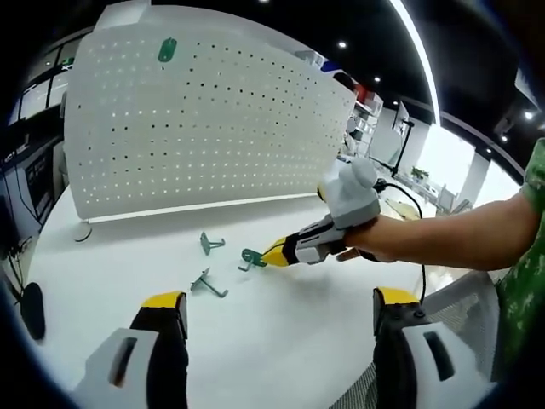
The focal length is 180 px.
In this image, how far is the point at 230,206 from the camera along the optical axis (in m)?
0.413

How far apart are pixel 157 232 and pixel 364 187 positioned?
33.5 centimetres

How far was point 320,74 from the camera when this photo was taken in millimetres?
347

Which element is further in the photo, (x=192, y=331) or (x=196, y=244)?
(x=196, y=244)

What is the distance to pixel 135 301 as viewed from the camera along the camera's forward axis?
0.158 metres

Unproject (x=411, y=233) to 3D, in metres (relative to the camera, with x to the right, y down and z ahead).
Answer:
(0.164, 0.029, 0.173)

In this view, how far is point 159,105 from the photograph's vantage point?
214 millimetres

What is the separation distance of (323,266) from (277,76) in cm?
39.2

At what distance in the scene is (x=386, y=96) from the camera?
3.716m

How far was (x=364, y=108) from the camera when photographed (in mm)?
3343

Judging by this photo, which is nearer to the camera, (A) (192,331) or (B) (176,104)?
(A) (192,331)

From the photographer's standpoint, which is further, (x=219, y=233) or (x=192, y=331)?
(x=219, y=233)

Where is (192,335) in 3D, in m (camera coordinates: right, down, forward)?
(-0.100, 0.148, 0.155)

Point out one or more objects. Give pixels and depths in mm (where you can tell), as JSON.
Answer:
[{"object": "cable", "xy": [410, 196]}, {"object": "white table", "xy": [281, 341], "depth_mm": 180}, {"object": "green hook", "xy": [248, 256], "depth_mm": 282}, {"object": "white pegboard", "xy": [213, 111], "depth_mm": 279}]

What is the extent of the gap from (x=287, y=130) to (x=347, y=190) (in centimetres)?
27.0

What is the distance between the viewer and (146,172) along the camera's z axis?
26.3cm

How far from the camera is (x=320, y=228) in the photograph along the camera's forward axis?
25.3 centimetres

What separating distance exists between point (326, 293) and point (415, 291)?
24.8cm
